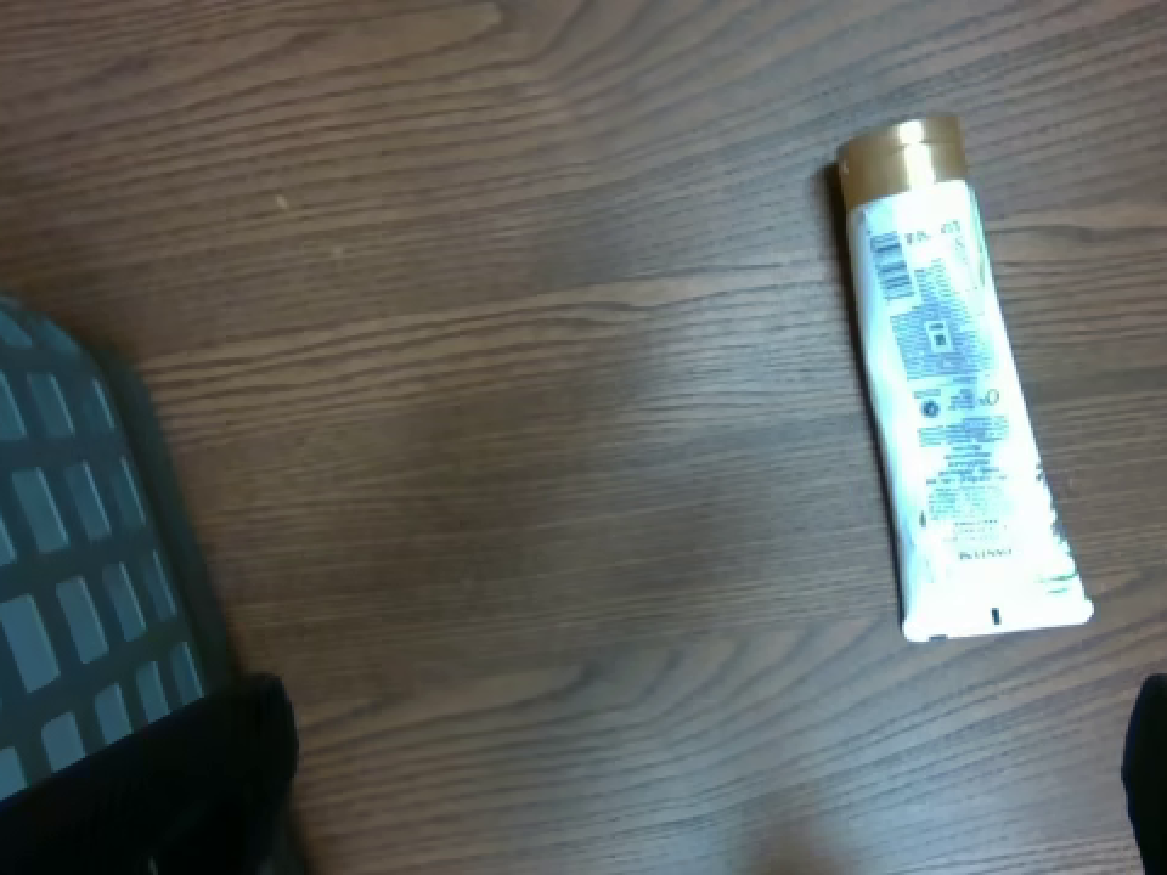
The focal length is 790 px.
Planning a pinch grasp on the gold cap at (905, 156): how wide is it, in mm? 24 millimetres
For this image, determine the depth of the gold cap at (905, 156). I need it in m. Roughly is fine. 0.29 metres
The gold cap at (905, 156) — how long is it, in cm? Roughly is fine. 5 centimetres
